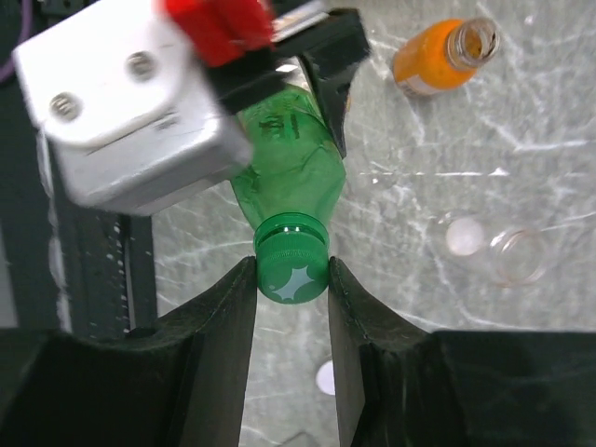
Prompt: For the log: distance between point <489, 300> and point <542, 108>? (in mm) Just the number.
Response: 253

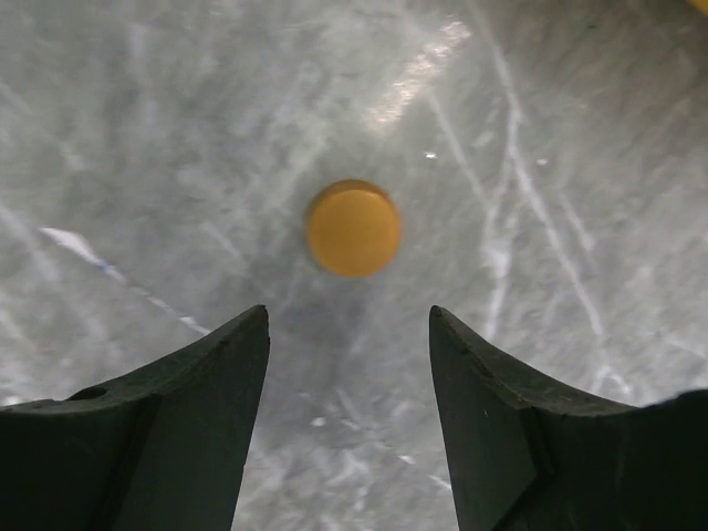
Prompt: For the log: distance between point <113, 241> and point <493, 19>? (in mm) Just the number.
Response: 176

